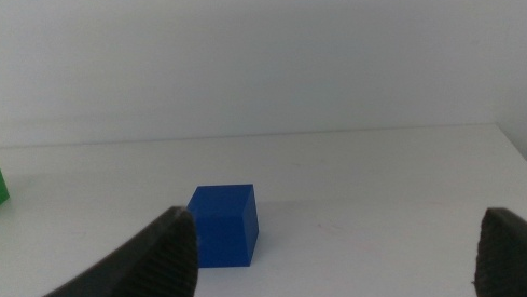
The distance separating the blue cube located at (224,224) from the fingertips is 0.29 meters.
